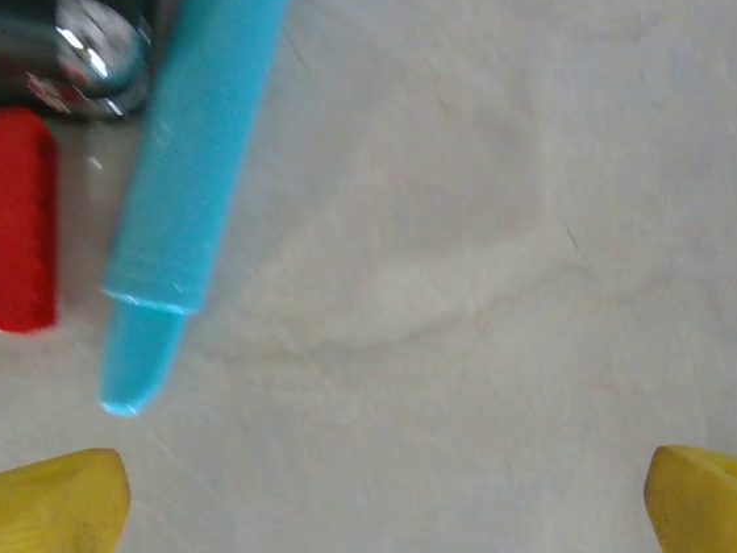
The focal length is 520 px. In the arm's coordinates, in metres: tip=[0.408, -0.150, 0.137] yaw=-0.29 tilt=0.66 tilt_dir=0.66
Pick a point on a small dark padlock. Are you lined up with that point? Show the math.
Small dark padlock: at (59, 32)
Where the gripper would land if lowered vertically: (261, 393)
Gap right in the image ~ -0.061 m
Gap up in the image ~ 0.095 m
Image right, in the arm's axes = (cos(yaw), sin(yaw)) = (cos(-0.29), sin(-0.29)) = (0.958, -0.286)
Image up, in the arm's axes = (-sin(yaw), cos(yaw)) = (0.286, 0.958)
Move = gap right * image right + gap up * image up = -0.061 * (0.958, -0.286) + 0.095 * (0.286, 0.958) = (-0.031, 0.108) m
New position = tip + move = (0.408, -0.150) + (-0.031, 0.108) = (0.377, -0.042) m
Distance to move = sqrt((-0.031)**2 + 0.108**2) = 0.112 m
Lined up (within 0.02 m)? 0.112 >= 0.02, so no
